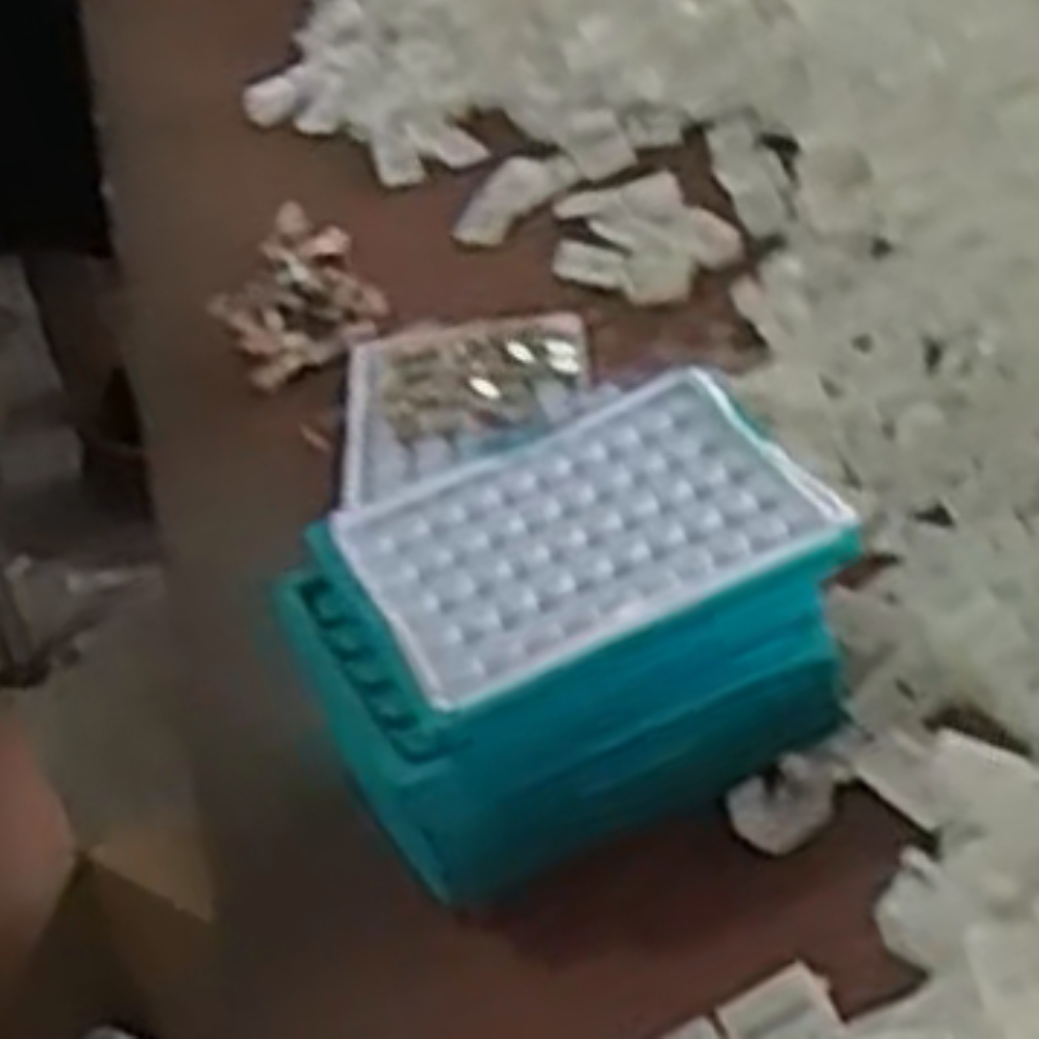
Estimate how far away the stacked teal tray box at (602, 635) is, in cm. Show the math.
Edge pixels: (334, 740), (851, 506)
Real size ≈ 16.3 cm
Size in the image = √((851 - 334)² + (740 - 506)²) = 567 px
Focal length ≈ 2130 px
Depth = focal length × real size / size in the image = 2130 × 16.3 / 567 = 61.2 cm
